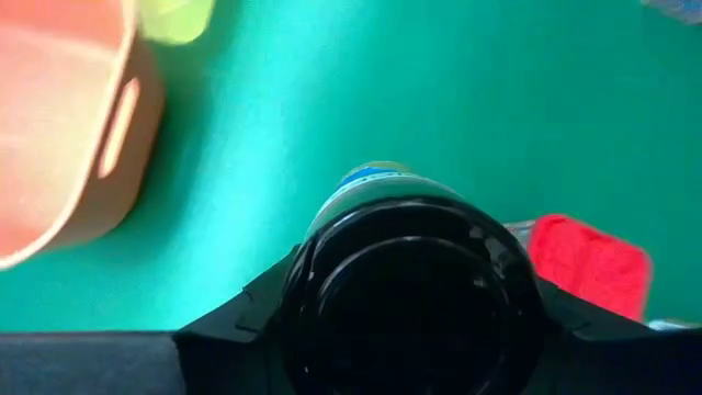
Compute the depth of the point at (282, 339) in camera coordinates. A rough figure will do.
7 cm.

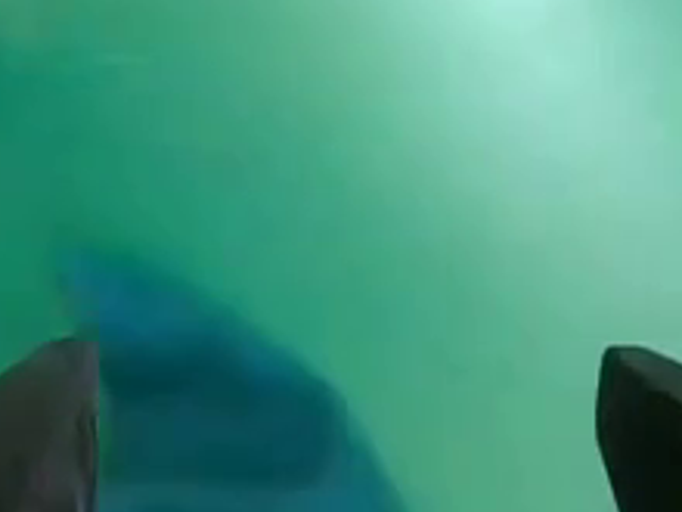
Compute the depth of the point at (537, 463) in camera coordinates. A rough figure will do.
29 cm.

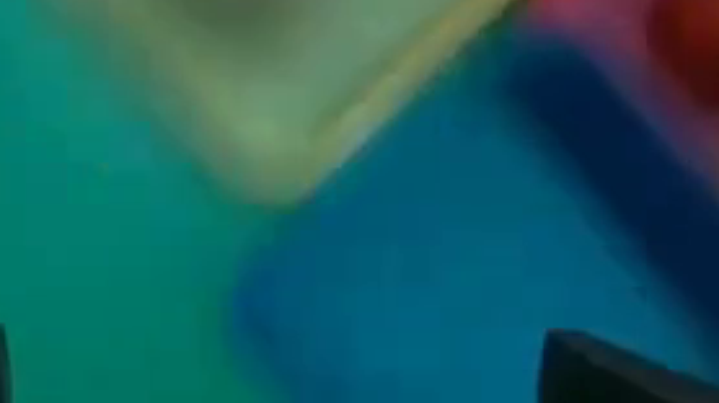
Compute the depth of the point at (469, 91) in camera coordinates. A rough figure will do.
29 cm.

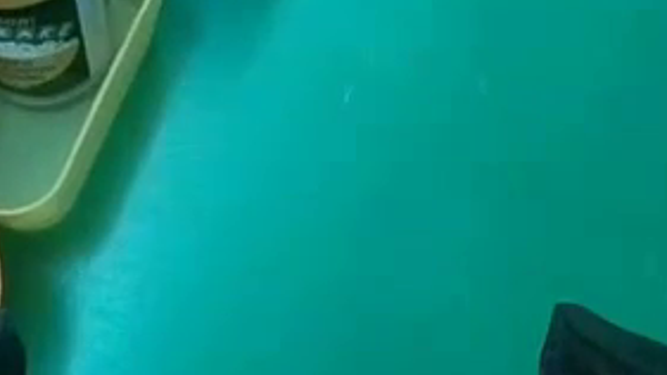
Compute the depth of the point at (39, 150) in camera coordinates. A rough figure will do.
30 cm.

